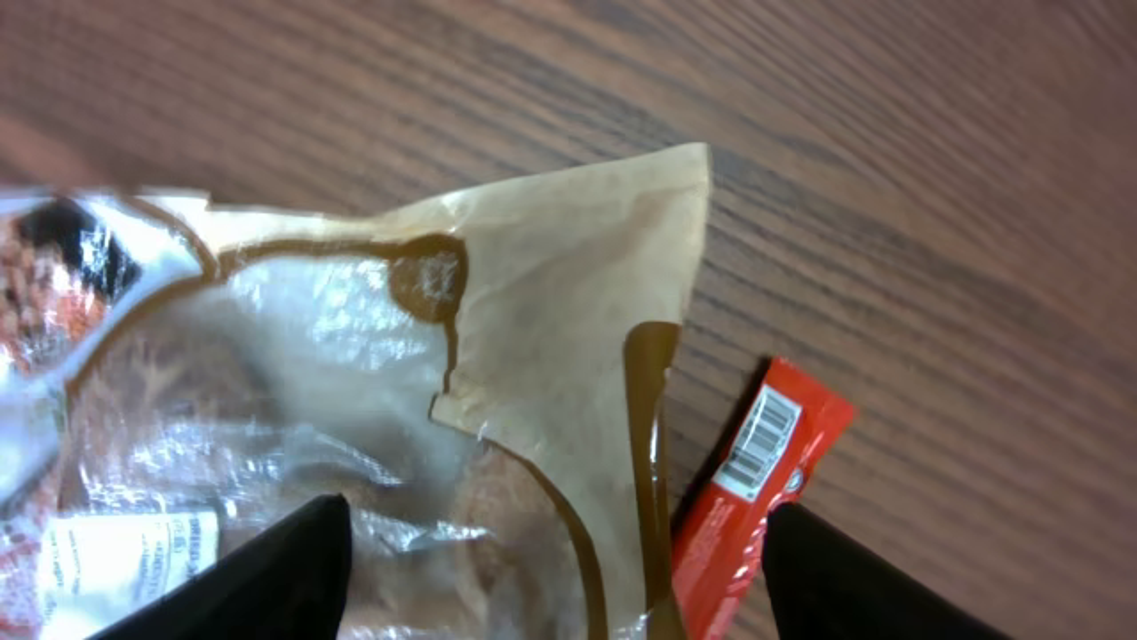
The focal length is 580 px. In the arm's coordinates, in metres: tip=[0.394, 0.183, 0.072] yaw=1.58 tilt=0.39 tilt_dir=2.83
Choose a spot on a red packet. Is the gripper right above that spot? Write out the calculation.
Red packet: at (795, 420)
Going straight down, the gripper lands at: (531, 419)
Offset right in the image ≈ 0.077 m
Offset up in the image ≈ 0.000 m
Image right, in the arm's axes = (cos(yaw), sin(yaw)) = (cos(1.58), sin(1.58)) = (-0.009, 1.000)
Image up, in the arm's axes = (-sin(yaw), cos(yaw)) = (-1.000, -0.009)
Move = offset right × image right + offset up × image up = 0.077 × (-0.009, 1.000) + 0.000 × (-1.000, -0.009) = (-0.001, 0.077) m
New position = tip + move = (0.394, 0.183) + (-0.001, 0.077) = (0.393, 0.260) m
Length of the move = √((-0.001)² + 0.077²) = 0.077 m
Lined up (within 0.02 m)? 0.077 ≥ 0.02, so no
